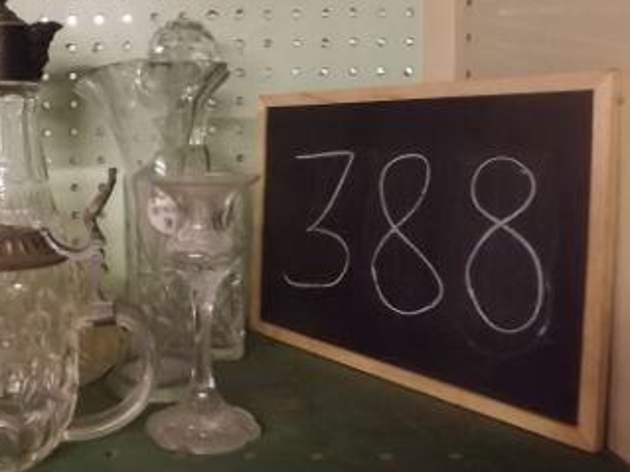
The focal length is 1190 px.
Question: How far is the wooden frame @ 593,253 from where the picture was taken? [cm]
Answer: approximately 71.1 centimeters

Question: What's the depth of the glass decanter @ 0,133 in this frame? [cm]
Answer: approximately 86.1 centimeters

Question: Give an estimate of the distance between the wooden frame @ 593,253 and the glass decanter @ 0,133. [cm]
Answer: approximately 41.1 centimeters

